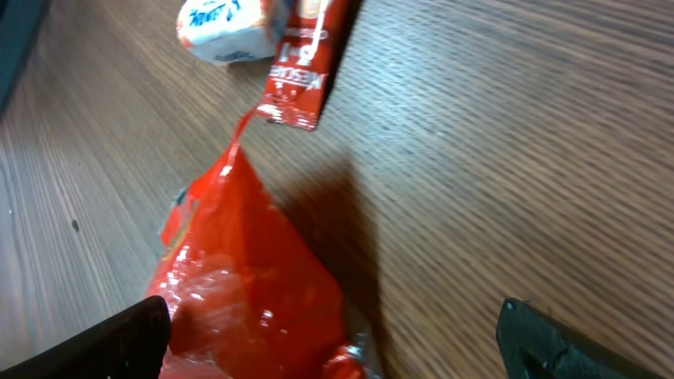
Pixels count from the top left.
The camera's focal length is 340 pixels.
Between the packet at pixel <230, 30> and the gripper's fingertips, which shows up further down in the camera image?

the gripper's fingertips

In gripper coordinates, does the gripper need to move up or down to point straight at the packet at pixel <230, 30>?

up

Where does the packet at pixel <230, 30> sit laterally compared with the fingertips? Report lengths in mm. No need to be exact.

left: 44

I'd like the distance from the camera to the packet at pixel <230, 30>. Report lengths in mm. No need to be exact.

143

